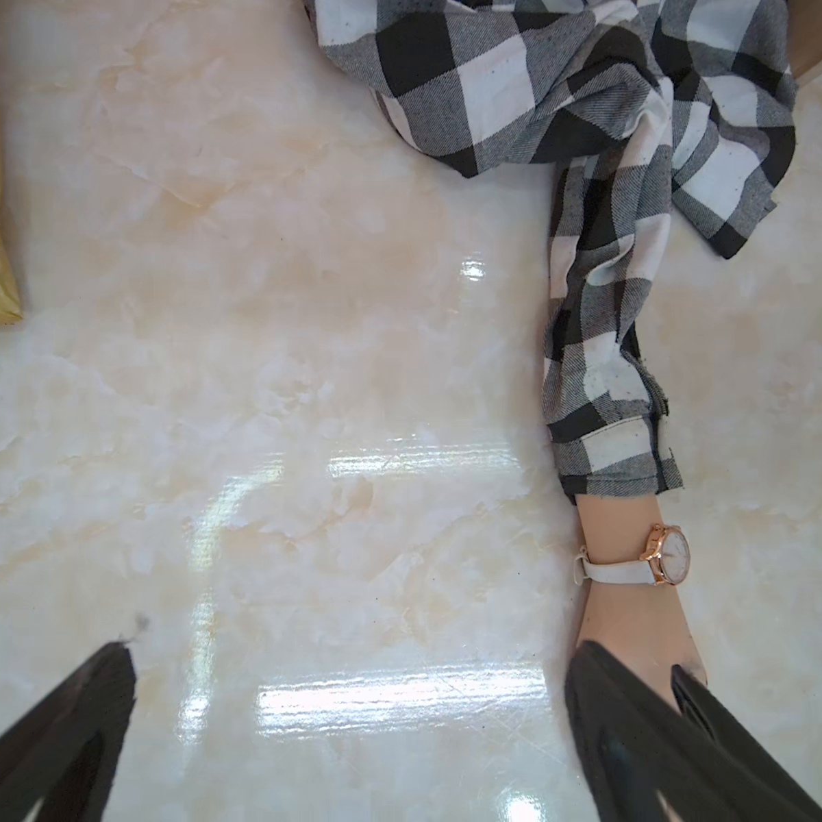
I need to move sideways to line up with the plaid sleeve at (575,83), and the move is 11.8 centimeters right.
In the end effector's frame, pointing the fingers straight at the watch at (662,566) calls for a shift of 17.0 centimeters right and 10.3 centimeters down.
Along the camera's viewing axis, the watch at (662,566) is 25.7 centimeters out.
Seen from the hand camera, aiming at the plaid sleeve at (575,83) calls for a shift up.
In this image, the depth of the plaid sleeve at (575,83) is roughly 24.8 centimeters.
